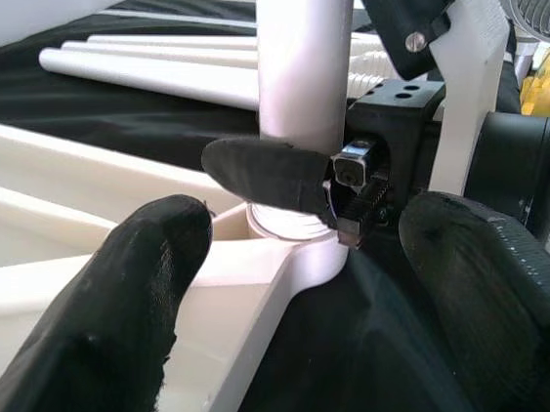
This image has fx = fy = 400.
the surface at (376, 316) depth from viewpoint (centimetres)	18.8
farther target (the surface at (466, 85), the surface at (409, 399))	surface at (409, 399)
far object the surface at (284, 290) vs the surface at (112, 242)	surface at (284, 290)
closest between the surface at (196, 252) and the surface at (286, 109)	surface at (196, 252)
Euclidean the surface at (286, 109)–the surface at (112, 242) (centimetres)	8.6
